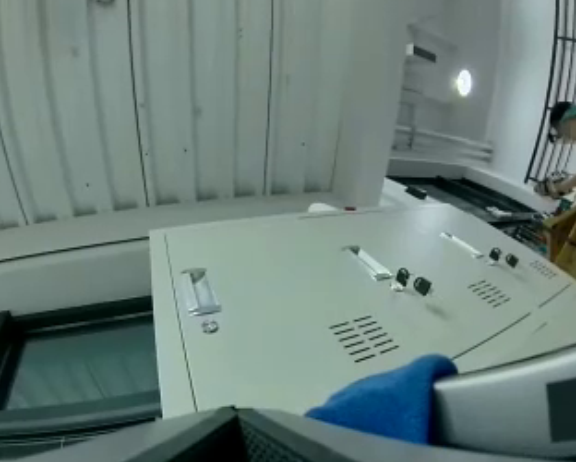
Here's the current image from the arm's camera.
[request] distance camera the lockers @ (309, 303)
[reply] 36.6 cm.
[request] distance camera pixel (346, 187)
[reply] 187.8 cm.
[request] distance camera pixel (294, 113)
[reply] 165.2 cm.
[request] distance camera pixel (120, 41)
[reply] 108.3 cm.
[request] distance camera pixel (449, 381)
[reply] 9.3 cm.
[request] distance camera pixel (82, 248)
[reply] 117.1 cm.
